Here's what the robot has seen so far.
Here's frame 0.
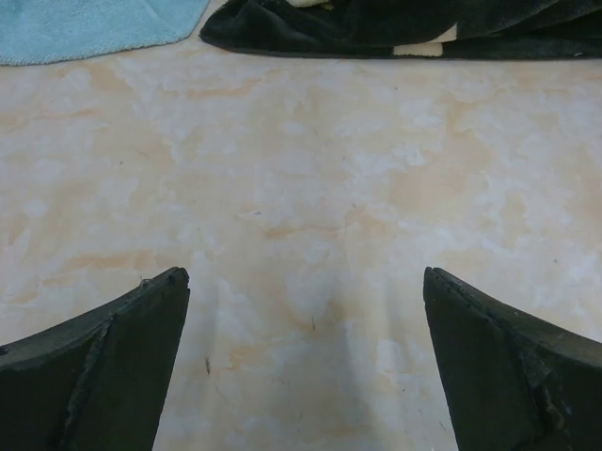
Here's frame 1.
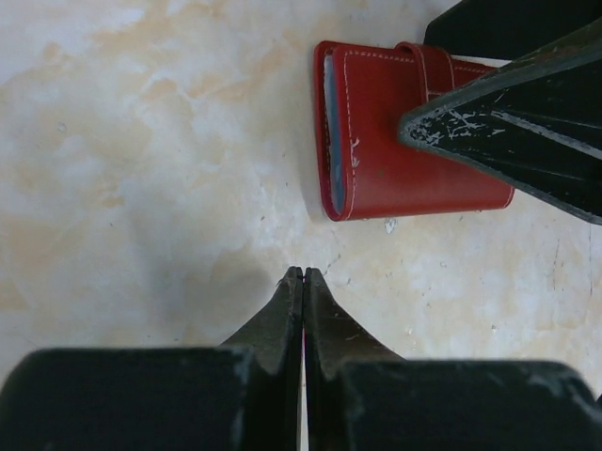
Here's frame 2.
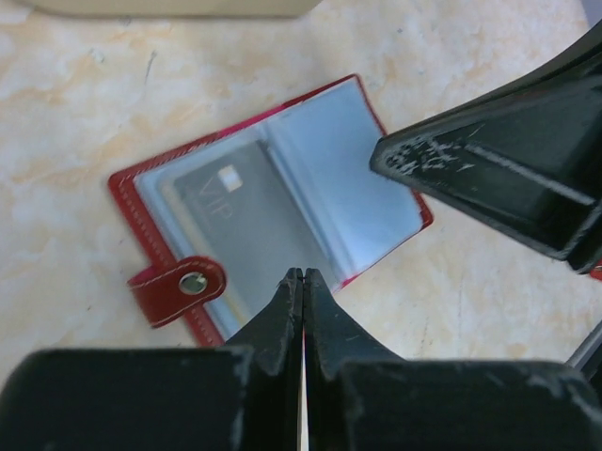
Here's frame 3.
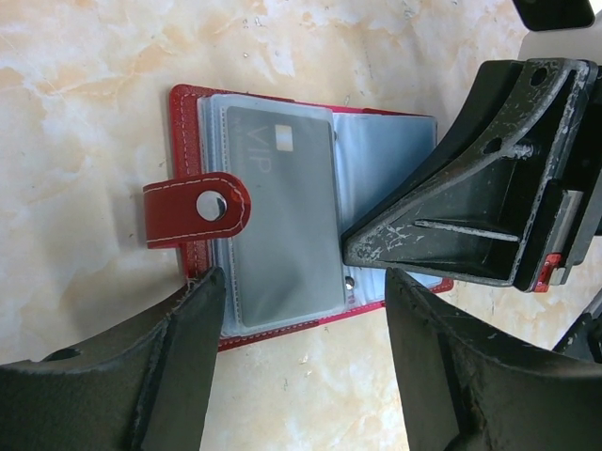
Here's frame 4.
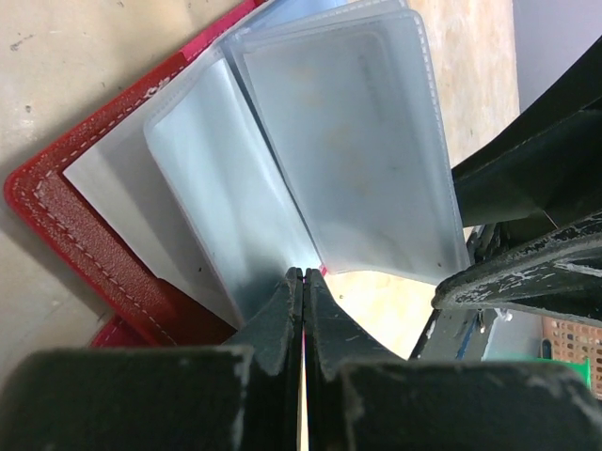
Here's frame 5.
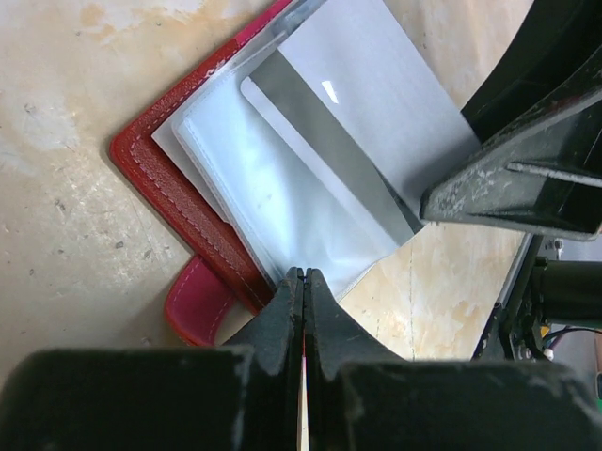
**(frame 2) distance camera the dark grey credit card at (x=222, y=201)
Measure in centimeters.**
18.4 cm.

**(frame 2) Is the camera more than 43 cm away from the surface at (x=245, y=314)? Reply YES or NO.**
NO.

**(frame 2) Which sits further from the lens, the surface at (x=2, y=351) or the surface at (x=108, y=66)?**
The surface at (x=108, y=66).

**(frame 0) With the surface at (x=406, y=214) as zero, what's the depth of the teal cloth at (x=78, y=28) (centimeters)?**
10.0 cm.

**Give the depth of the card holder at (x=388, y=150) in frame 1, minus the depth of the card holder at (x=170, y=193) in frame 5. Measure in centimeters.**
5.2 cm.

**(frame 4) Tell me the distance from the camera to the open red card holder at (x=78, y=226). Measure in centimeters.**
9.2 cm.

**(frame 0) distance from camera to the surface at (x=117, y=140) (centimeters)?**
28.5 cm.

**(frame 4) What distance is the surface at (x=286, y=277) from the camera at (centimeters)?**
13.3 cm.

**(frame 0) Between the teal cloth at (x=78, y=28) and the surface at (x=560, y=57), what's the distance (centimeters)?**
38.9 cm.

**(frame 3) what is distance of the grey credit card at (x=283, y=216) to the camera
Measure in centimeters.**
16.9 cm.

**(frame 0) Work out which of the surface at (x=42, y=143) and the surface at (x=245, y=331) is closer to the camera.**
The surface at (x=245, y=331).

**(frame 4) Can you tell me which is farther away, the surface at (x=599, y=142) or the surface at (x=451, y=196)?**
The surface at (x=599, y=142).

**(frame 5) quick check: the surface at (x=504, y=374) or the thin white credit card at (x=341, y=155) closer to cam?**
The surface at (x=504, y=374).

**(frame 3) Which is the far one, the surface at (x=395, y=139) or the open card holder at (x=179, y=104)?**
The surface at (x=395, y=139).

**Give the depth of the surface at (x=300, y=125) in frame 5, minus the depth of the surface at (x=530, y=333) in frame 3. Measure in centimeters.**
-16.1 cm.

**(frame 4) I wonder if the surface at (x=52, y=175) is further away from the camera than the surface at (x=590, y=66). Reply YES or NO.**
NO.

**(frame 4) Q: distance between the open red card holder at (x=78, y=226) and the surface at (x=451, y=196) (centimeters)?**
9.8 cm.

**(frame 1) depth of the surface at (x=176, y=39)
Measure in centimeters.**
15.6 cm.

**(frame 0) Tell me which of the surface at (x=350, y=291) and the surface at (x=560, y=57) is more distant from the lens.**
The surface at (x=560, y=57).

